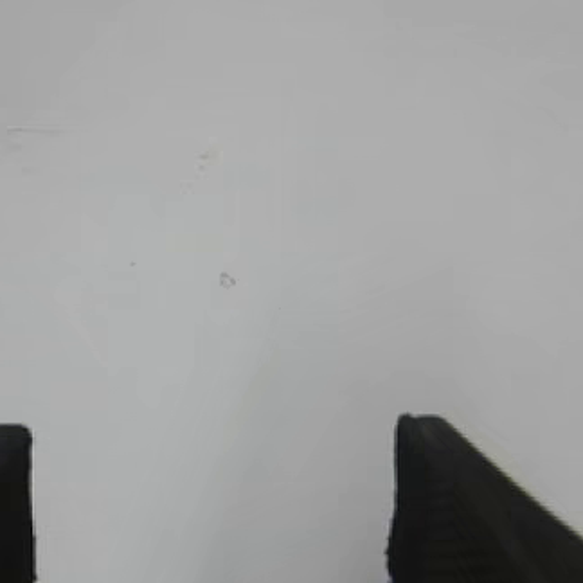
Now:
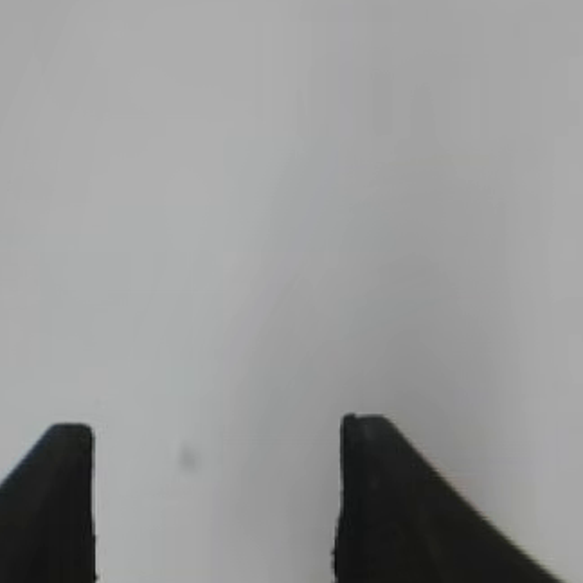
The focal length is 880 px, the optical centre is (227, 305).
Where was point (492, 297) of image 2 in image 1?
[518, 196]
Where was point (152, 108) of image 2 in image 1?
[200, 38]
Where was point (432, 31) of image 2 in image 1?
[455, 6]
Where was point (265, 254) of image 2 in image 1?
[301, 149]
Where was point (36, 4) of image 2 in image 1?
out of view
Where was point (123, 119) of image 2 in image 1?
[173, 44]
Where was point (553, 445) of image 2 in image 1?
out of view
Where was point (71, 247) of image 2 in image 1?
[116, 130]
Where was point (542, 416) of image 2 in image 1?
[573, 291]
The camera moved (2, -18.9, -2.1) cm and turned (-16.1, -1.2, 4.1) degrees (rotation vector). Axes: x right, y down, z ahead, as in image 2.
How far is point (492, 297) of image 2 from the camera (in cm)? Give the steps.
Same point in image 1: (518, 196)
Lens distortion: small
Without the rotation = (518, 196) rotated by (16.1, 1.2, -4.1) degrees = (545, -97)
Shift in y = -97 − 297 = -394 px
Pixels from centre = -97 − 305 = -402 px
Depth = (focal length × move down − pixels from centre × move ahead) / shift = (880 × (-18.9) − (-402) × (-2.1)) / (-394) = (-16632 − 844.2) / (-394) = -17476.2 / (-394) = 44.4 cm
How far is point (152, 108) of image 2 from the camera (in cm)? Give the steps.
Same point in image 1: (200, 38)
Lens distortion: small
Without the rotation = (200, 38) rotated by (16.1, 1.2, -4.1) degrees = (185, -263)
Shift in y = -263 − 108 = -371 px
Pixels from centre = -263 − 305 = -568 px
Depth = (focal length × move down − pixels from centre × move ahead) / shift = (880 × (-18.9) − (-568) × (-2.1)) / (-371) = (-16632 − 1192.8) / (-371) = -17824.8 / (-371) = 48.0 cm
